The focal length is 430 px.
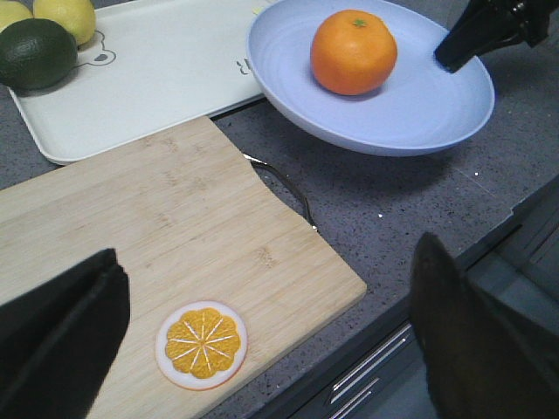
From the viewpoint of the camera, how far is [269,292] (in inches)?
12.04

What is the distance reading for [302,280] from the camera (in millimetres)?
314

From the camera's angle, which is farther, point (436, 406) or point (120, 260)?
point (120, 260)

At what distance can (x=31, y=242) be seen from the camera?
0.321m

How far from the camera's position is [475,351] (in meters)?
0.079

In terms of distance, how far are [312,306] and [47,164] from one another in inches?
10.81

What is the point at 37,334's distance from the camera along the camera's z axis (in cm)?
7.1

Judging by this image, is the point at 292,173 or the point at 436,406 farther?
the point at 292,173

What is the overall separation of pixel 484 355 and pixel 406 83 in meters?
0.377

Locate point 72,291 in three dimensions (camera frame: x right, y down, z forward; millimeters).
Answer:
(-39, 19, 81)

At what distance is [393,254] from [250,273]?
0.398 ft

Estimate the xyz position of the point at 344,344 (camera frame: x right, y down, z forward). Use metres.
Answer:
(0.045, 0.109, 0.303)

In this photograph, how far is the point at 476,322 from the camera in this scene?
0.079m

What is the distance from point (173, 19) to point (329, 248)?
418mm

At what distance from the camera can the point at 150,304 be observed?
29.4cm

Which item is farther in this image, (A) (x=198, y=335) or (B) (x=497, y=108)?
(B) (x=497, y=108)

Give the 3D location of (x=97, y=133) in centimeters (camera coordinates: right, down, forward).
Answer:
(-18.0, -5.5, 42.4)

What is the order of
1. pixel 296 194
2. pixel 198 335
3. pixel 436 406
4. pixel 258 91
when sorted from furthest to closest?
pixel 258 91 → pixel 296 194 → pixel 198 335 → pixel 436 406

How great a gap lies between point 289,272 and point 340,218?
81 millimetres

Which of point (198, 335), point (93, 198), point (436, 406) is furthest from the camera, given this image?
point (93, 198)

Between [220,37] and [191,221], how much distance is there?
1.028 ft

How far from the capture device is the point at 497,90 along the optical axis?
52.0 cm

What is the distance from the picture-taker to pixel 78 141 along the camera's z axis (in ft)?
1.361
